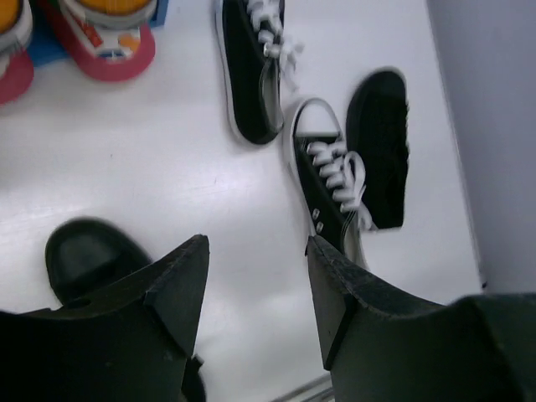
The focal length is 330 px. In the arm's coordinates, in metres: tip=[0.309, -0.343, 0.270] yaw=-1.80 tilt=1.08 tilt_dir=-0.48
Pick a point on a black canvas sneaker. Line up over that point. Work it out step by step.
Black canvas sneaker: at (257, 52)
Going straight down, the gripper lands at: (173, 247)
Error right in the picture: about 0.074 m
Error up in the picture: about 0.220 m
Picture right, in the arm's axes = (cos(yaw), sin(yaw)) = (cos(-1.80), sin(-1.80)) = (-0.227, -0.974)
Picture up, in the arm's axes = (-sin(yaw), cos(yaw)) = (0.974, -0.227)
Move = error right * picture right + error up * picture up = 0.074 * (-0.227, -0.974) + 0.220 * (0.974, -0.227) = (0.197, -0.122) m
Target = tip + move = (0.309, -0.343) + (0.197, -0.122) = (0.506, -0.465) m
Length of the move = sqrt(0.197^2 + (-0.122)^2) = 0.232 m
Lined up to begin with (within 0.02 m)? 0.232 >= 0.02, so no
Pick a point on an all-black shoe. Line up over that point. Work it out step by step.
All-black shoe: at (377, 119)
Going straight down, the gripper lands at: (173, 247)
Error right in the picture: about 0.267 m
Error up in the picture: about 0.179 m
Picture right, in the arm's axes = (cos(yaw), sin(yaw)) = (cos(-1.80), sin(-1.80)) = (-0.227, -0.974)
Picture up, in the arm's axes = (-sin(yaw), cos(yaw)) = (0.974, -0.227)
Move = error right * picture right + error up * picture up = 0.267 * (-0.227, -0.974) + 0.179 * (0.974, -0.227) = (0.114, -0.301) m
Target = tip + move = (0.309, -0.343) + (0.114, -0.301) = (0.423, -0.644) m
Length of the move = sqrt(0.114^2 + (-0.301)^2) = 0.322 m
Lined up to begin with (within 0.02 m)? 0.322 >= 0.02, so no
